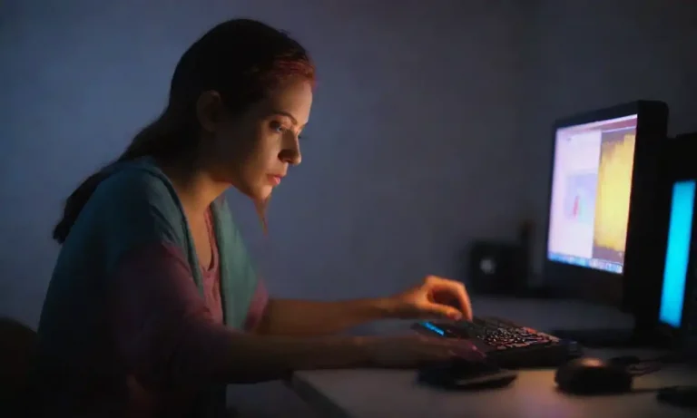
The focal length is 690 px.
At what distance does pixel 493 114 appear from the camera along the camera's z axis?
91.6 inches

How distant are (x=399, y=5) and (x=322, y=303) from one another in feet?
4.05

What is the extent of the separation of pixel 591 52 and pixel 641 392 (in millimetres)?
1266

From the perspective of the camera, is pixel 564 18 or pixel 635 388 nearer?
pixel 635 388

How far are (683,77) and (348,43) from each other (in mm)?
1024

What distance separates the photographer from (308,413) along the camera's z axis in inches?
72.4

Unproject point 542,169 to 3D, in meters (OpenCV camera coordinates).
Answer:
(0.63, -0.13, 2.24)

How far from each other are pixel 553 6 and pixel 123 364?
1.76 metres

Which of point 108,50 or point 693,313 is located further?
point 108,50

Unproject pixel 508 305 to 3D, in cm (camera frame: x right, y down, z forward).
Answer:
(40, 24, 172)

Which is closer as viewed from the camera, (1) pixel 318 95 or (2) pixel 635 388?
(2) pixel 635 388

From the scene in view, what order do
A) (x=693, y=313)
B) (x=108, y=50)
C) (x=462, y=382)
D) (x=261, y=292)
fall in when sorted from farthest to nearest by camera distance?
(x=108, y=50), (x=261, y=292), (x=693, y=313), (x=462, y=382)

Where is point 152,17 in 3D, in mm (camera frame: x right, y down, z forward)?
(-598, -583, 2104)

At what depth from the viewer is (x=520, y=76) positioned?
2.34 m

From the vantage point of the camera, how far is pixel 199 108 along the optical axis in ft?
3.67

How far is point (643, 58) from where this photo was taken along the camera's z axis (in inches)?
67.6

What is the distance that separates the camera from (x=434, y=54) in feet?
7.47

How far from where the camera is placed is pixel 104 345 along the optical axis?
103 cm

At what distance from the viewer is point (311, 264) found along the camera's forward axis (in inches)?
87.5

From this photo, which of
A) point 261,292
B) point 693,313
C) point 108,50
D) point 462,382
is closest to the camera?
point 462,382

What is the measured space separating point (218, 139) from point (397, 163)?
1198 mm

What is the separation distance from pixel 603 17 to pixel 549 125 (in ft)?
1.32

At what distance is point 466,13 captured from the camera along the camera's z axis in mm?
2301
